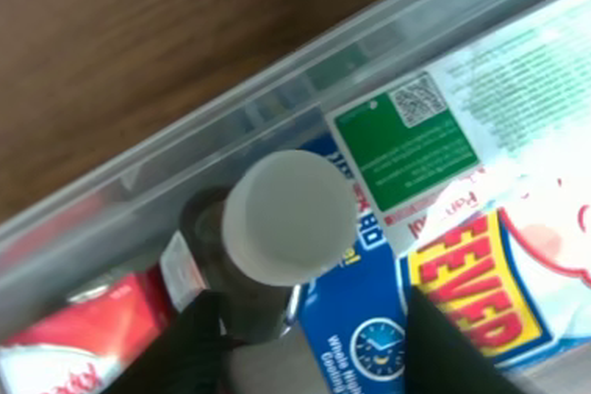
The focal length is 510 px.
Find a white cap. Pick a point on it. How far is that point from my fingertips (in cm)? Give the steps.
Where the fingertips would meet: pixel (293, 313), depth ≈ 9.5 cm
White cap: pixel (290, 216), depth ≈ 12.1 cm
Forward = object depth - fingertip depth = 12.1 - 9.5 = 2.6 cm
Right of the fingertips ≈ -0.1 cm
Down from the fingertips ≈ -1.4 cm
Distance = √(forward² + right² + down²) = √(2.6² + (-0.1)² + (-1.4)²) = 3.0 cm
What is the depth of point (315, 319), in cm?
18.2
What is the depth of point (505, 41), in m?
0.161
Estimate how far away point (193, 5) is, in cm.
23.9
